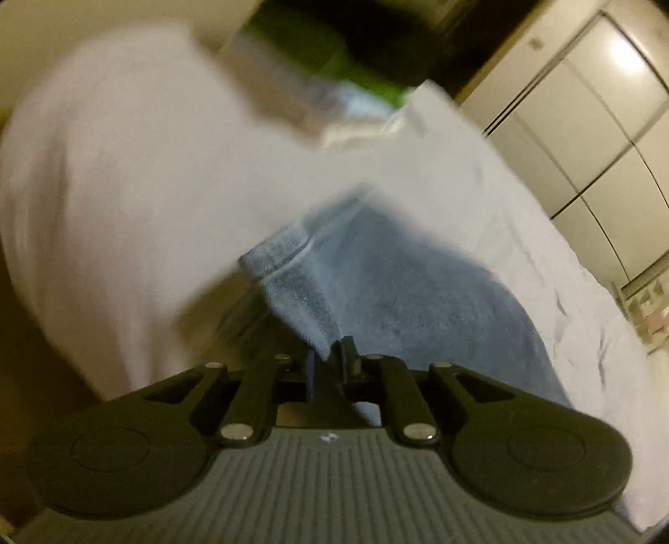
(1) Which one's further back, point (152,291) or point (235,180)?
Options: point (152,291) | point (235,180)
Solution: point (235,180)
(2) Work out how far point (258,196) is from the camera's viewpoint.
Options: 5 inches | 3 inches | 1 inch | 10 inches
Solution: 10 inches
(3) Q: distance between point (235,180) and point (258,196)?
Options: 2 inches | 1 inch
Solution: 1 inch
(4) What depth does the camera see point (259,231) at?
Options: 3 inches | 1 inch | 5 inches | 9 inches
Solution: 9 inches
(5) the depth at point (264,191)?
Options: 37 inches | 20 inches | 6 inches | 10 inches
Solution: 10 inches
